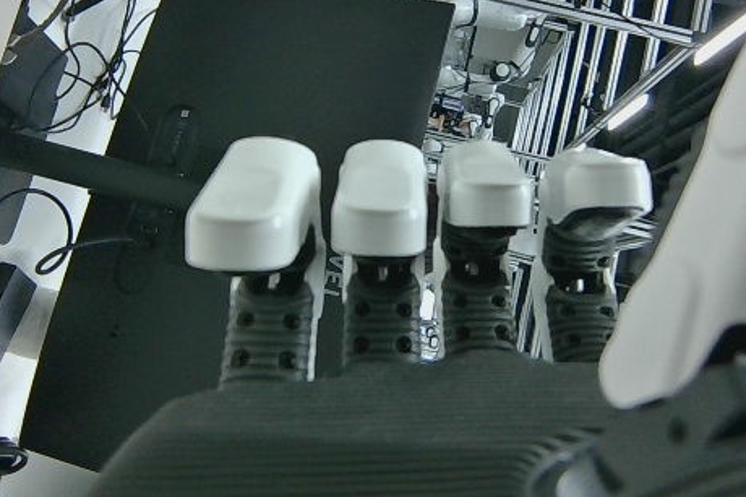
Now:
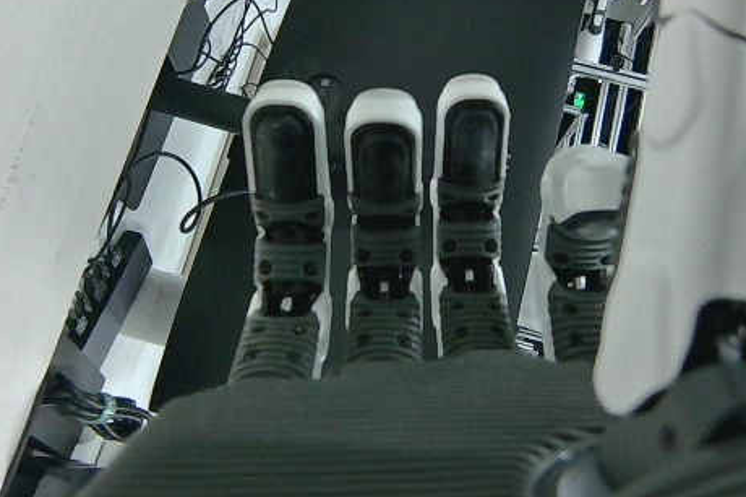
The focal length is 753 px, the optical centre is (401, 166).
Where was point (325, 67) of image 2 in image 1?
[184, 98]
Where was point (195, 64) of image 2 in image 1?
[52, 96]
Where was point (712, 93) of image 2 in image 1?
moved
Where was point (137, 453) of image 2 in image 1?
on the gripper
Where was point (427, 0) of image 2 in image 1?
[289, 22]
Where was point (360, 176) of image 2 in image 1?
moved
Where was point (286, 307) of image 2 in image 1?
moved
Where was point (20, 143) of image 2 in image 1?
out of view
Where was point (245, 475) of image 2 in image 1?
on the gripper
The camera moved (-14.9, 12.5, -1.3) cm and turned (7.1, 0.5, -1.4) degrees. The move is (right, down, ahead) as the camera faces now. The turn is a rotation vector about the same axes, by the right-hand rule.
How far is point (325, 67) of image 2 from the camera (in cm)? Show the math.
In image 1: (184, 98)
Lens distortion: small
Without the rotation = (184, 98) rotated by (-7.1, -0.5, 1.4) degrees = (178, 186)
Parallax in x = 178 - 325 = -147 px
Pixels from centre = 178 - 401 = -223 px
Depth = (focal length * move right - pixels from centre * move ahead) / parallax = (753 * (-14.9) - (-223) * (-1.3)) / (-147) = (-11219.7 - 289.9) / (-147) = -11509.6 / (-147) = 78.3 cm
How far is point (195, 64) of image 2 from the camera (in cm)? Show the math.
In image 1: (52, 96)
Lens distortion: small
Without the rotation = (52, 96) rotated by (-7.1, -0.5, 1.4) degrees = (46, 181)
Parallax in x = 46 - 195 = -149 px
Pixels from centre = 46 - 401 = -355 px
Depth = (focal length * move right - pixels from centre * move ahead) / parallax = (753 * (-14.9) - (-355) * (-1.3)) / (-149) = (-11219.7 - 461.5) / (-149) = -11681.2 / (-149) = 78.4 cm
